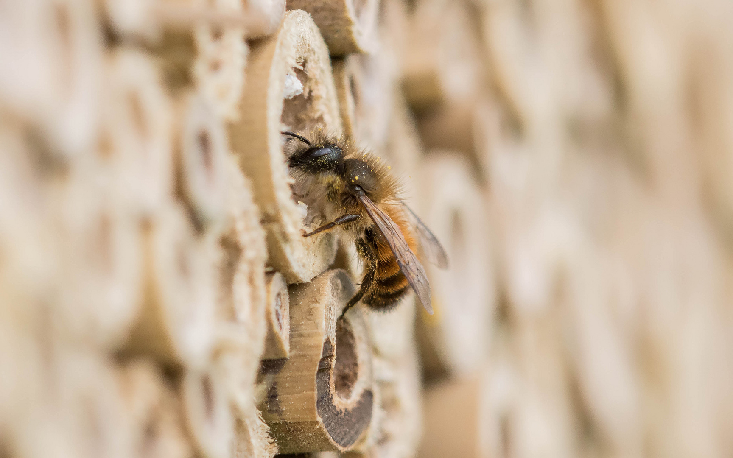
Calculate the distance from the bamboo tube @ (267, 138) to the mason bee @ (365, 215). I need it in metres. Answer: 0.013 m
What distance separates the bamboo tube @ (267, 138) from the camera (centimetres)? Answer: 4.6 cm
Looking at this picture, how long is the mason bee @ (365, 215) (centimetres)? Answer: 1.4 cm
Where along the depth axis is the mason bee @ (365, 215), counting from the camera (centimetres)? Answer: 5.8 cm
